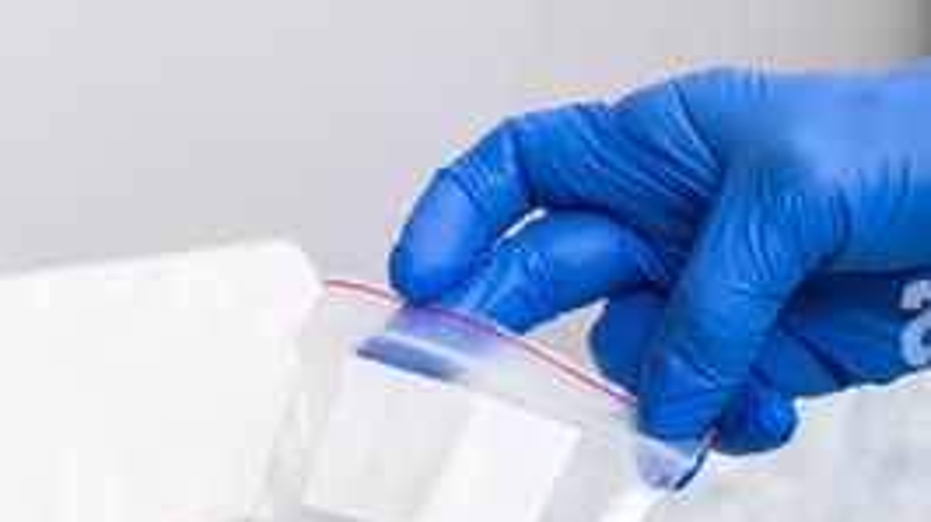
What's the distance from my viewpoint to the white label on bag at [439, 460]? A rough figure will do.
92 centimetres.
